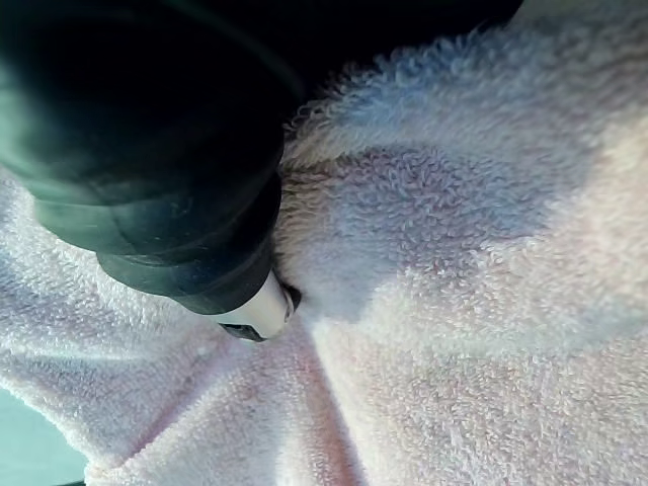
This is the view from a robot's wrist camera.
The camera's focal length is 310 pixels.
Work out how far the spot at pixel (114, 424) is from the camera's viewpoint.
107 mm or so.
Could you estimate how far the spot at pixel (514, 57) is from the camera?
About 68 mm.
how far between the spot at pixel (637, 181) and the spot at pixel (456, 411)
They're about 77 mm apart.
Give me the depth of the spot at pixel (637, 181).
Close to 74 mm.
